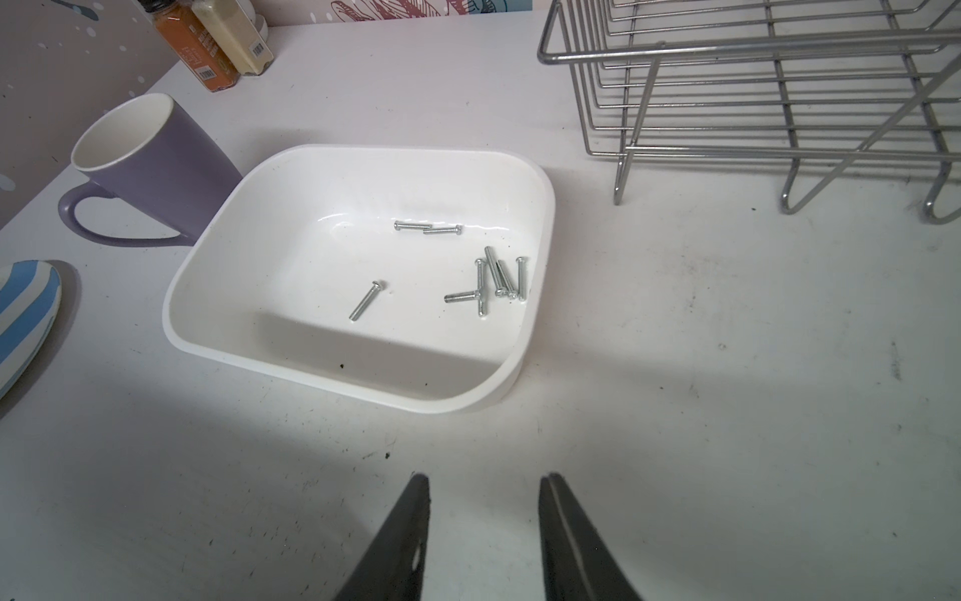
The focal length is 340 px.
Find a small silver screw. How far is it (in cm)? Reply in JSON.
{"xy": [398, 224], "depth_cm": 29.3}
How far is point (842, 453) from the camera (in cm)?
17.3
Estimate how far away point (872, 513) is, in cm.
16.1
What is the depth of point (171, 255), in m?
0.34
